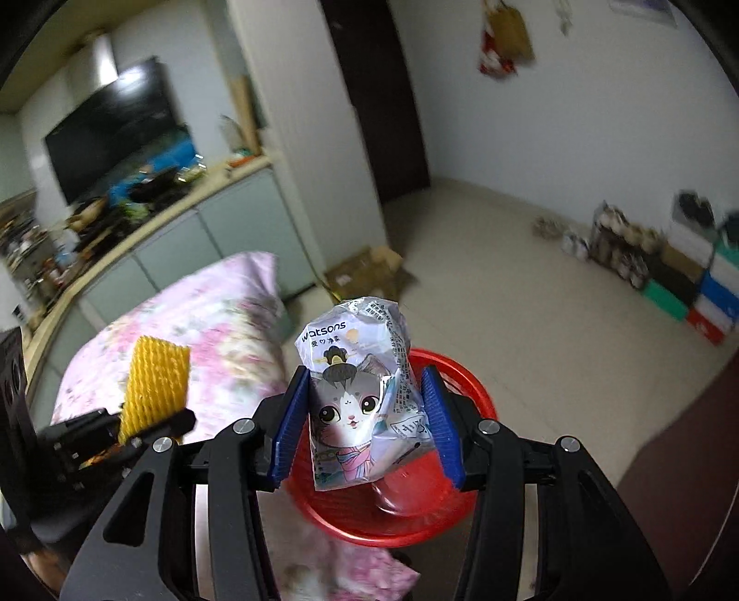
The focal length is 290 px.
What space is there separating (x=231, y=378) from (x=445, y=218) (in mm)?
1818

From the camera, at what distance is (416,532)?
0.168 m

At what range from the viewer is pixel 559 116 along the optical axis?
1047 millimetres

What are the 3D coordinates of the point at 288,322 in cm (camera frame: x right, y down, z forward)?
(-37.9, 9.0, 133.2)

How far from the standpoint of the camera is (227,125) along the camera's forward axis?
49.17 inches

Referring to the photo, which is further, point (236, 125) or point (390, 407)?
point (236, 125)

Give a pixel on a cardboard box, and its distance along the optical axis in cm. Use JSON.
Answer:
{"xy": [369, 272], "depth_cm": 115.9}

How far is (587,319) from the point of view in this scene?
966mm

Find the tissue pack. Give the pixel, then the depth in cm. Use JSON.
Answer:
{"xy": [364, 397], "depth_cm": 10.4}

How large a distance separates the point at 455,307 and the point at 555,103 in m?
1.318

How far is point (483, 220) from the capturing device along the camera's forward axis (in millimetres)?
1724

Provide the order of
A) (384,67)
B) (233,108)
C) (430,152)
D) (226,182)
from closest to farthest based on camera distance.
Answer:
1. (226,182)
2. (233,108)
3. (384,67)
4. (430,152)

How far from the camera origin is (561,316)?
3.348 ft

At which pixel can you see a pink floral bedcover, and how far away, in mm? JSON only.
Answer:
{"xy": [207, 333], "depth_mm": 386}

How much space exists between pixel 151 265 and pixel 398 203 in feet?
5.983

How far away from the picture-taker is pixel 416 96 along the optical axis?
1.830m

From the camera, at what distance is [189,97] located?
3.512ft

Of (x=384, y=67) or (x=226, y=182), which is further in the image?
(x=384, y=67)

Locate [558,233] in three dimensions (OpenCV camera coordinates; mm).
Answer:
(1125, -413, 1359)

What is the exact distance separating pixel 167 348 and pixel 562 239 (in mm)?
1827
